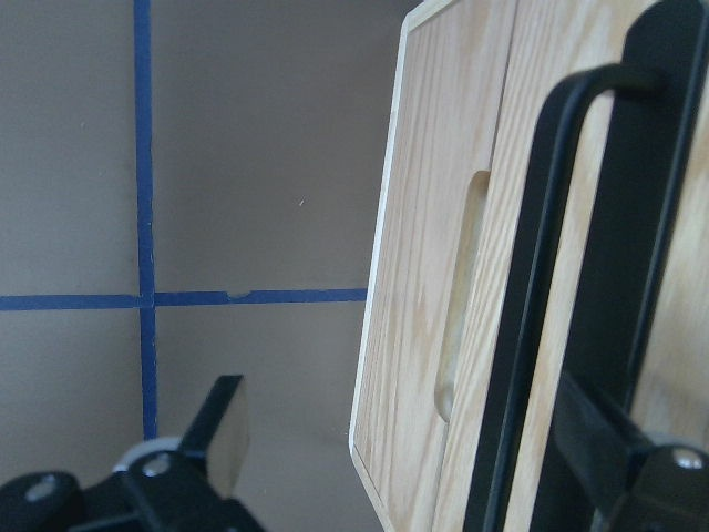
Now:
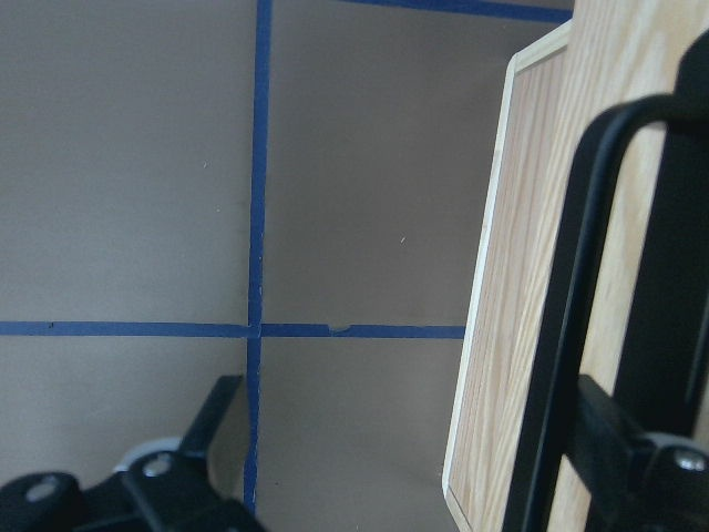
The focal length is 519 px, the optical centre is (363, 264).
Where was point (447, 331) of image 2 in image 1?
[349, 294]
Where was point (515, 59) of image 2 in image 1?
[409, 17]
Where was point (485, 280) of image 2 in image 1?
[383, 242]
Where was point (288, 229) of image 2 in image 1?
[179, 194]
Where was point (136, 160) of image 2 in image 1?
[1, 118]
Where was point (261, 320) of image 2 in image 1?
[154, 290]
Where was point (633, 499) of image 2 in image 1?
on the gripper
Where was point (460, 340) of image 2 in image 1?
[362, 302]
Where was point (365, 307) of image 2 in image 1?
[264, 272]
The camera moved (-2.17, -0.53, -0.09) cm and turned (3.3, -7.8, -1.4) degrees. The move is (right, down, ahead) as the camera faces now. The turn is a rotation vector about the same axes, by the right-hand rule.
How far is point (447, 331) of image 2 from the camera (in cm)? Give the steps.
Same point in image 1: (349, 294)
Lens distortion: small
With the camera's turn undone = (349, 294) rotated by (-3.3, 7.8, 1.4) degrees = (419, 325)
Parallax in x = 419 − 447 = -28 px
Pixels from centre = 419 − 363 = 56 px
Depth = (focal length × move right − pixels from centre × move ahead) ÷ parallax = (519 × (-2.17) − 56 × (-0.09)) ÷ (-28) = (-1126.23 − (-5.04)) ÷ (-28) = -1121.19 ÷ (-28) = 40.0 cm
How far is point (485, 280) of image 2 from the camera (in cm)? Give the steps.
Same point in image 1: (383, 242)
Lens distortion: small
With the camera's turn undone = (383, 242) rotated by (-3.3, 7.8, 1.4) degrees = (455, 273)
Parallax in x = 455 − 485 = -30 px
Pixels from centre = 455 − 363 = 92 px
Depth = (focal length × move right − pixels from centre × move ahead) ÷ parallax = (519 × (-2.17) − 92 × (-0.09)) ÷ (-30) = (-1126.23 − (-8.28)) ÷ (-30) = -1117.95 ÷ (-30) = 37.3 cm
